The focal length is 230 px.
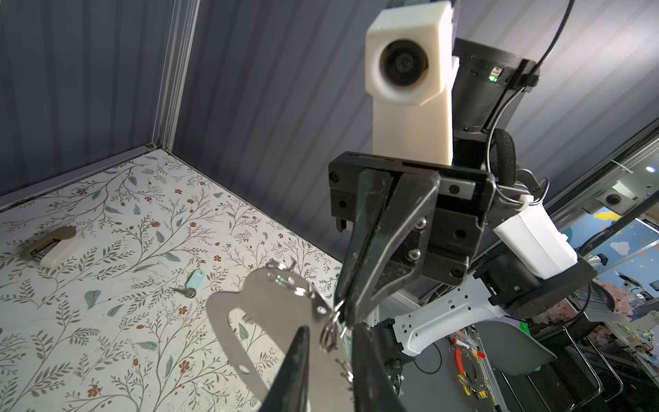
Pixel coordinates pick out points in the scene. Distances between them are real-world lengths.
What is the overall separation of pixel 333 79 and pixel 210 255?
19.34 inches

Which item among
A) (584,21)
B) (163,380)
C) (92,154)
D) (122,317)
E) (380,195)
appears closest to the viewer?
(380,195)

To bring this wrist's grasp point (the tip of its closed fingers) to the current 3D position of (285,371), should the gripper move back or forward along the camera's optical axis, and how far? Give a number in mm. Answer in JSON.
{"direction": "back", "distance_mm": 25}

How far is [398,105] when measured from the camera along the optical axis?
127mm

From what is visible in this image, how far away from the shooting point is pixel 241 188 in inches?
30.15

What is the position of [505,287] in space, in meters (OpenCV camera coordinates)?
(0.272, 0.117, 0.357)

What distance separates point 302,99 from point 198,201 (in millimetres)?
377

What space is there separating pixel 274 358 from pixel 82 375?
28.1cm

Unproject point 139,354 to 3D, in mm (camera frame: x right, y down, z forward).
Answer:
(-301, 219, 366)

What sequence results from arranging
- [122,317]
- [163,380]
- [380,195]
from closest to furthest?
[380,195] < [163,380] < [122,317]

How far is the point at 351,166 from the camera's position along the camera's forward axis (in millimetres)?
153

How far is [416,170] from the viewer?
0.14 m

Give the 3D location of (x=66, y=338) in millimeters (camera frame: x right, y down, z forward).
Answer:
(-383, 179, 335)

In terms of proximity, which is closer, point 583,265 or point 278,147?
point 583,265

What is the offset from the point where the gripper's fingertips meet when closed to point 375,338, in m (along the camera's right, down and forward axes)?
(0.100, 0.213, 0.401)

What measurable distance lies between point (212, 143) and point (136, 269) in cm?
39.5

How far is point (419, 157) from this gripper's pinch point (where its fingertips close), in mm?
109

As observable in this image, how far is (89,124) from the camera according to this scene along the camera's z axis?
1.635 ft

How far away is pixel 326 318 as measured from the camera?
0.10 metres

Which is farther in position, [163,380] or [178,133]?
[178,133]

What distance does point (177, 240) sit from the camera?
0.52 metres

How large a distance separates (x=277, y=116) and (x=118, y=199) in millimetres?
408

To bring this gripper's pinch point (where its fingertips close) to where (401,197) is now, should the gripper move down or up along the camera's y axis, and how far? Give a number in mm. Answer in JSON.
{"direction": "up", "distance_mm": 55}

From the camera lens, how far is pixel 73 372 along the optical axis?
319mm

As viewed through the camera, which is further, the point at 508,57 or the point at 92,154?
the point at 92,154

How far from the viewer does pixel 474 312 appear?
0.39 m

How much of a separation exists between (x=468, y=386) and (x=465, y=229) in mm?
799
